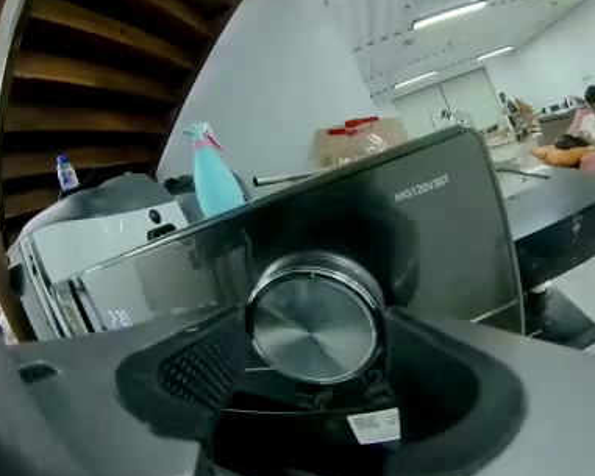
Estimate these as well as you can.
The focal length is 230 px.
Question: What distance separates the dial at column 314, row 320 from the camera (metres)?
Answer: Around 0.096 m.

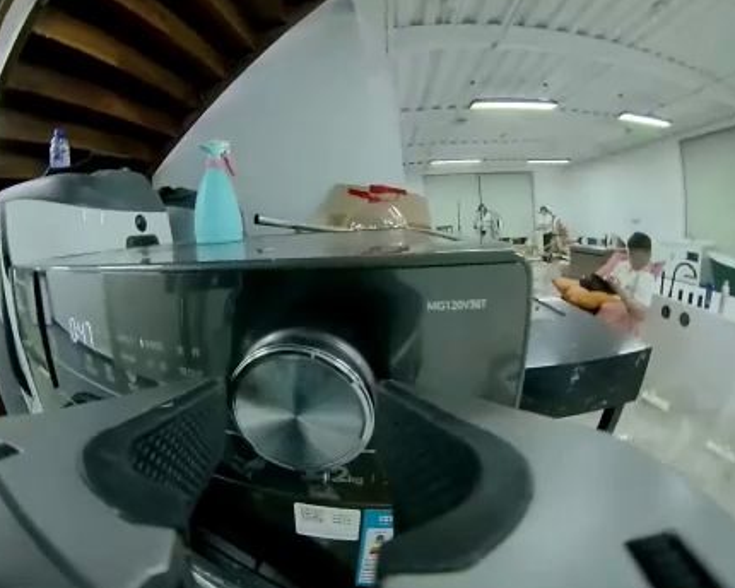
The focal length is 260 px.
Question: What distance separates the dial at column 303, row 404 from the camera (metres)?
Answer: Around 0.091 m.

